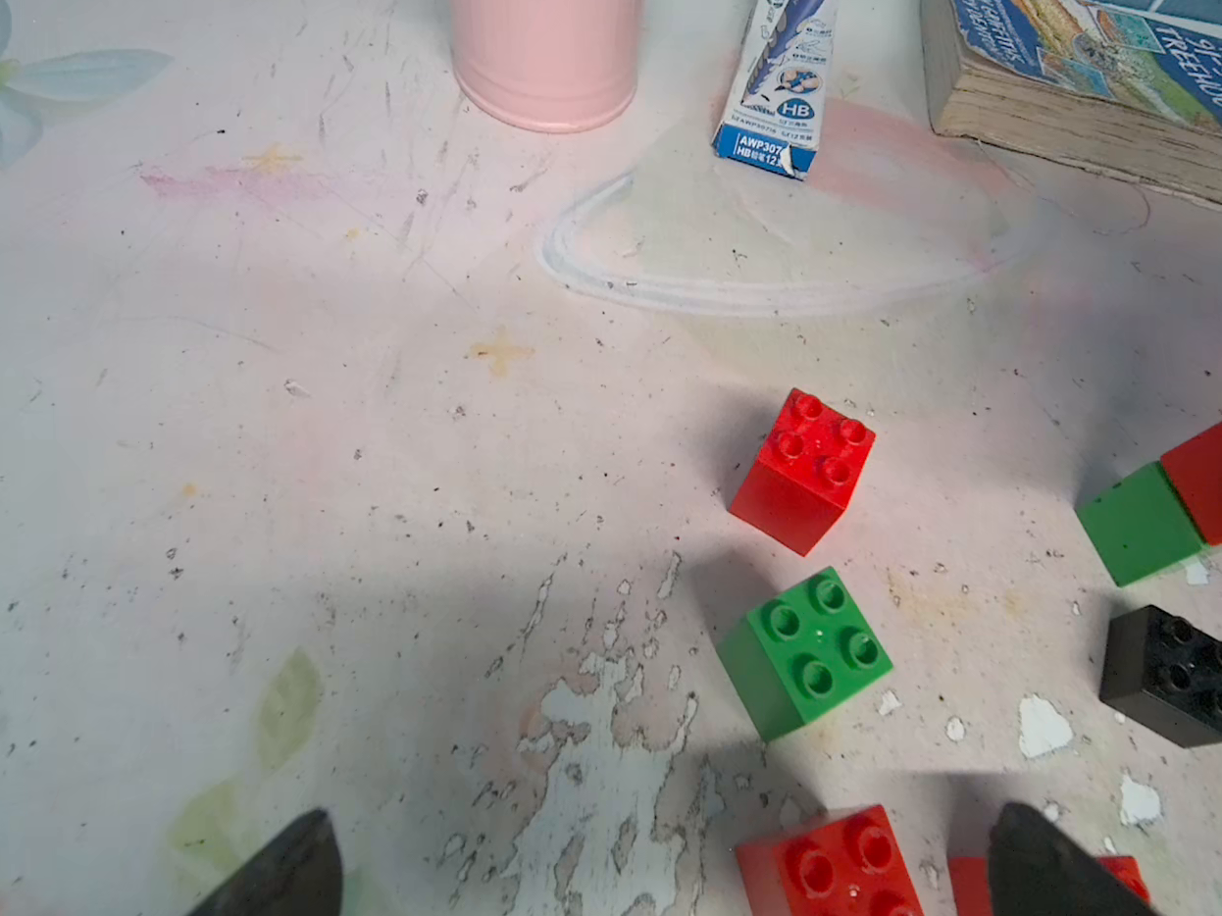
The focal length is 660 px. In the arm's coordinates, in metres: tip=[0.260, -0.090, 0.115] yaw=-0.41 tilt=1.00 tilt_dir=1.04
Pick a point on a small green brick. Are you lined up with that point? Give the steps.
Small green brick: at (798, 655)
Where the gripper would land if it went straight down: (593, 832)
Gap right in the picture ≈ 0.052 m
Gap up in the picture ≈ 0.039 m
Picture right, in the arm's axes = (cos(yaw), sin(yaw)) = (cos(-0.41), sin(-0.41)) = (0.917, -0.399)
Picture up, in the arm's axes = (-sin(yaw), cos(yaw)) = (0.399, 0.917)
Move = gap right × picture right + gap up × picture up = 0.052 × (0.917, -0.399) + 0.039 × (0.399, 0.917) = (0.063, 0.015) m
New position = tip + move = (0.260, -0.090) + (0.063, 0.015) = (0.323, -0.075) m
Distance to move = √(0.063² + 0.015²) = 0.065 m
Lined up (within 0.02 m)? 0.065 ≥ 0.02, so no
